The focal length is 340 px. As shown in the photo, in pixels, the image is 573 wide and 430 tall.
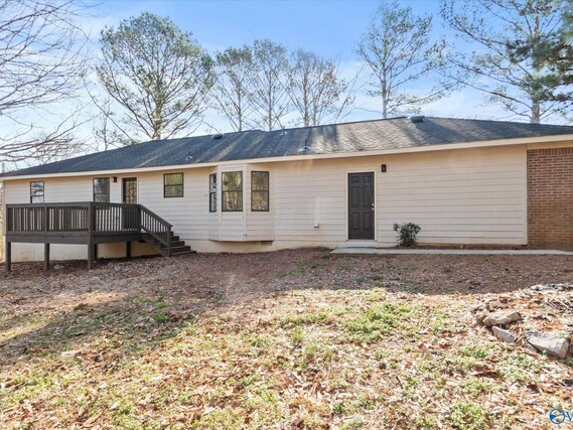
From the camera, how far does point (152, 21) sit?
18.2 metres

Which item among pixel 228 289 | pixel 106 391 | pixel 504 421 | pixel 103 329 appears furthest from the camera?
pixel 228 289

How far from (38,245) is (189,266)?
8.68 metres

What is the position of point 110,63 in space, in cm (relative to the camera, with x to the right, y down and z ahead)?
(-950, -814, 1811)

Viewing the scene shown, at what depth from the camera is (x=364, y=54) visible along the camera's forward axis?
721 inches

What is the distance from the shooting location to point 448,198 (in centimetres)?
886

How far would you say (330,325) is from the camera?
3744mm

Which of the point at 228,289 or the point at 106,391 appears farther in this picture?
the point at 228,289

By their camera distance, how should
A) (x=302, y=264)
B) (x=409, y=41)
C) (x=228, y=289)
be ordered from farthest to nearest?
(x=409, y=41)
(x=302, y=264)
(x=228, y=289)

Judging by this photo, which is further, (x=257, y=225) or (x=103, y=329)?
(x=257, y=225)

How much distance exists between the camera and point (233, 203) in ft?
34.5

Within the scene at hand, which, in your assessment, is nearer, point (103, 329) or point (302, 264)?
point (103, 329)

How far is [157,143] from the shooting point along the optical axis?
1503 centimetres

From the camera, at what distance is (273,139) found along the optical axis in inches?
489

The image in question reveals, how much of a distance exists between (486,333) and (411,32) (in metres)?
17.7

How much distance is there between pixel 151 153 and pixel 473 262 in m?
11.8

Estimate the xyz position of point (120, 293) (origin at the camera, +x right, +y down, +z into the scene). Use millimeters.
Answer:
(-3061, 1447, 6186)

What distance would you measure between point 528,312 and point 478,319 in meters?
0.46

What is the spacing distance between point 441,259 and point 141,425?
659 cm

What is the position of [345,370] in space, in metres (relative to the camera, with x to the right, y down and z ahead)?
(0.50, 1.30, 2.81)

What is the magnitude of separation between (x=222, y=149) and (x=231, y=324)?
8.90 m

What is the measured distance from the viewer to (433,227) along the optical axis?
9.04 meters

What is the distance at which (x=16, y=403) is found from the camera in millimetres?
2789
